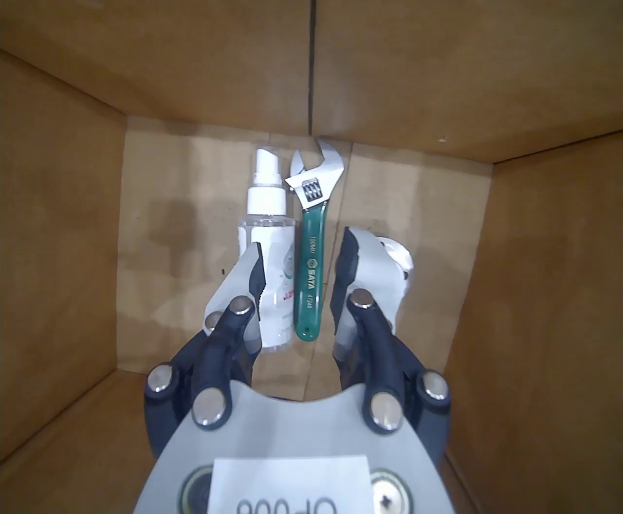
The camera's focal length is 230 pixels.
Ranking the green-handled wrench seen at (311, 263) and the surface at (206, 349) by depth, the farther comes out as the green-handled wrench seen at (311, 263).
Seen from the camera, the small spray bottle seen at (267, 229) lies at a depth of 6.0 inches.
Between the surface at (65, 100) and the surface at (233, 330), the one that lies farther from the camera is the surface at (65, 100).
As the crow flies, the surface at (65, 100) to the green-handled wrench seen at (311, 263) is 7.5 inches.
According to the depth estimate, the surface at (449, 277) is 7.4 inches from the camera.
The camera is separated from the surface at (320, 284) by 7.1 inches.
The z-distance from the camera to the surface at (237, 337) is 3.1 inches.
